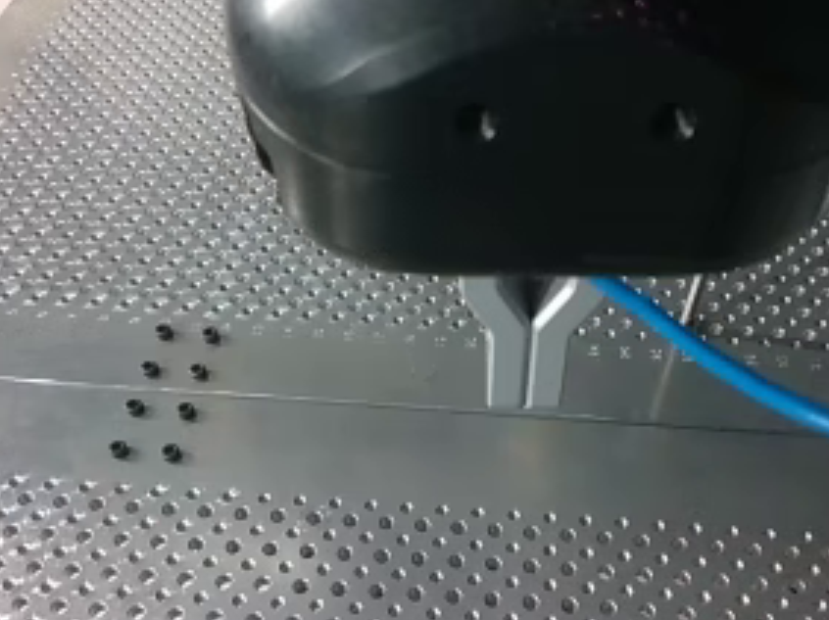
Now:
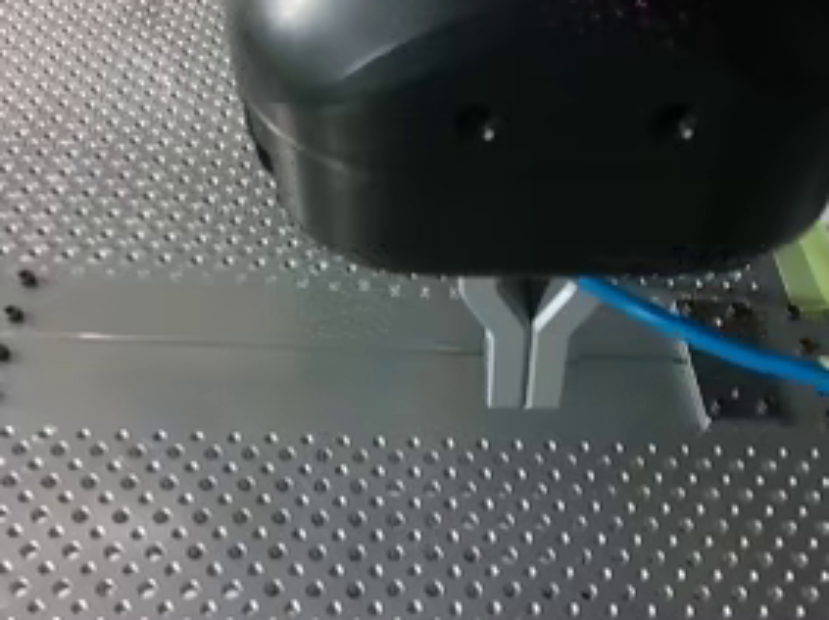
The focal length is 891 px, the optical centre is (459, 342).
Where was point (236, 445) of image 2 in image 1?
[409, 515]
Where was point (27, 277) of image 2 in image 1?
[211, 334]
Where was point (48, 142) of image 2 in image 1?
[227, 196]
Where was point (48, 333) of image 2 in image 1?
[231, 392]
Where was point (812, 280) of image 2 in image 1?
out of view
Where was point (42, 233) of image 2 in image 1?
[224, 289]
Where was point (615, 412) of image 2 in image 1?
[802, 496]
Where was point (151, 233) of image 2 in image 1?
[325, 291]
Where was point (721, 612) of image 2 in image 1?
out of view
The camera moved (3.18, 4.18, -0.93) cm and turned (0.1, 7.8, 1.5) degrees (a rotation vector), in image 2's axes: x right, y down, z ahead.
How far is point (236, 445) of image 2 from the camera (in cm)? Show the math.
Match in image 1: (409, 515)
Lens distortion: small
Without the rotation = (409, 515) rotated by (-0.1, -7.8, -1.5) degrees = (290, 522)
Parallax in y = 522 − 445 = 77 px
Pixels from centre = 522 − 342 = 180 px
Depth = (focal length × move down − pixels from centre × move ahead) ÷ parallax = (891 × 4.18 − 180 × (-0.93)) ÷ 77 = (3724.38 − (-167.4)) ÷ 77 = 3891.78 ÷ 77 = 50.5 cm
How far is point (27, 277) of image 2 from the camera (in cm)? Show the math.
Match in image 1: (211, 334)
Lens distortion: small
Without the rotation = (211, 334) rotated by (-0.1, -7.8, -1.5) degrees = (74, 344)
Parallax in y = 344 − 277 = 67 px
Pixels from centre = 344 − 342 = 2 px
Depth = (focal length × move down − pixels from centre × move ahead) ÷ parallax = (891 × 4.18 − 2 × (-0.93)) ÷ 67 = (3724.38 − (-1.86)) ÷ 67 = 3726.24 ÷ 67 = 55.6 cm
